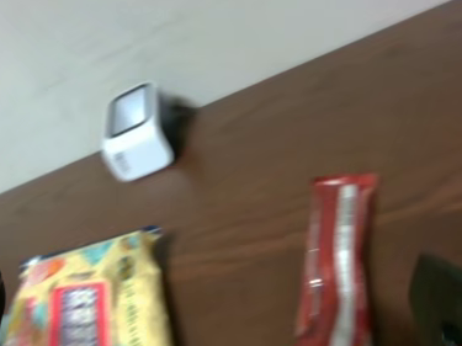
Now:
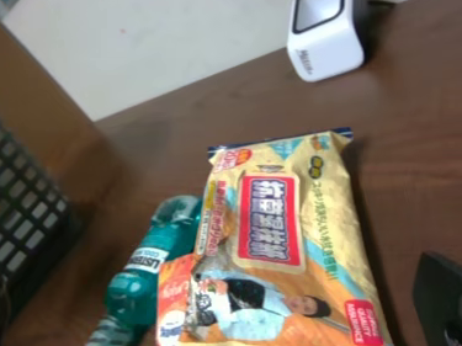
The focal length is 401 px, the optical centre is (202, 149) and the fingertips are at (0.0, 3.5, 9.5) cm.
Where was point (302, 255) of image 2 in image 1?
out of view
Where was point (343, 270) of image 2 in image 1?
out of view
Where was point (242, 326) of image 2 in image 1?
out of view
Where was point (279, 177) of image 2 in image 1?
[90, 284]
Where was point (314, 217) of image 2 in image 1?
[125, 319]
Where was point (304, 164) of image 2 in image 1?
[115, 266]
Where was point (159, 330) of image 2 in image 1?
out of view
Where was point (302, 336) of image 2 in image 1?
out of view
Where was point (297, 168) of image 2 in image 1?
[108, 271]
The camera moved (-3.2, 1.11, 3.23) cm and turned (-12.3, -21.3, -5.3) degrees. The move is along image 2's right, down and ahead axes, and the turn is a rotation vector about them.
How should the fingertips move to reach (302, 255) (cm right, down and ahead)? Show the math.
In image 1: out of view, so can't triangulate
Estimated depth ~ 27.3 cm
Right of the camera = (x - centre x) * depth / focal length = (302 - 202) * 27.3 / 401 = 6.8 cm
Down from the camera = (y - centre y) * depth / focal length = (255 - 149) * 27.3 / 401 = 7.2 cm
From the fingertips = (right, down, depth) - fingertips = (6.8, 7.2, 27.3) - (0.0, 3.5, 9.5) = (6.8, 3.7, 17.8) cm
Is that point where the fingertips would close? no
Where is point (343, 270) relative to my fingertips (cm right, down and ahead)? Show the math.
In image 1: out of view, so can't triangulate
Estimated depth ~ 25.6 cm
Right of the camera = (x - centre x) * depth / focal length = (343 - 202) * 25.6 / 401 = 9.0 cm
Down from the camera = (y - centre y) * depth / focal length = (270 - 149) * 25.6 / 401 = 7.7 cm
From the fingertips = (right, down, depth) - fingertips = (9.0, 7.7, 25.6) - (0.0, 3.5, 9.5) = (9.0, 4.2, 16.1) cm
Is that point where the fingertips would close? no
